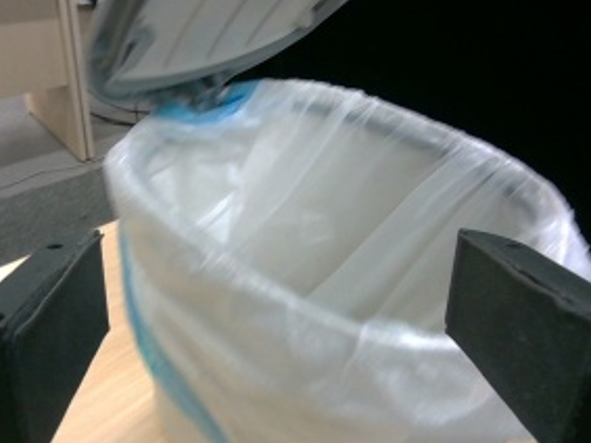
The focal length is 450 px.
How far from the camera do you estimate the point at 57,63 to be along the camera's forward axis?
1484 millimetres

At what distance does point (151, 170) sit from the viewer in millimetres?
241

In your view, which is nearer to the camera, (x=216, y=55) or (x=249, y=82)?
(x=216, y=55)

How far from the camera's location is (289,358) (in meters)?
0.158

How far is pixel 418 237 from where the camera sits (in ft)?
0.989

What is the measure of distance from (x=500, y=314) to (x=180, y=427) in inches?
10.71

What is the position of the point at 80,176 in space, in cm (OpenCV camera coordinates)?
(-82.9, -17.3, 166.0)

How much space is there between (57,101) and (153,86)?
5.739 feet

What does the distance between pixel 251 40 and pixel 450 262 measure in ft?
0.594

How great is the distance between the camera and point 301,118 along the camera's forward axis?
319 millimetres

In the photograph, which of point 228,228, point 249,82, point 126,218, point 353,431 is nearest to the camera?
point 353,431

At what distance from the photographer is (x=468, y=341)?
0.097 m

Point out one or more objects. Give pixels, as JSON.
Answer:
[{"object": "clear bag liner", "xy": [341, 274]}]

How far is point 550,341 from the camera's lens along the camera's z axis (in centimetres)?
7.6

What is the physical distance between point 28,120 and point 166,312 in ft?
7.032

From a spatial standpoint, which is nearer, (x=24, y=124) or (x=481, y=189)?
(x=481, y=189)

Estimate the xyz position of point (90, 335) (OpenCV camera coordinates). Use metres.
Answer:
(-0.041, 0.023, 0.087)

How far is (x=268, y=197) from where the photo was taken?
0.327 metres
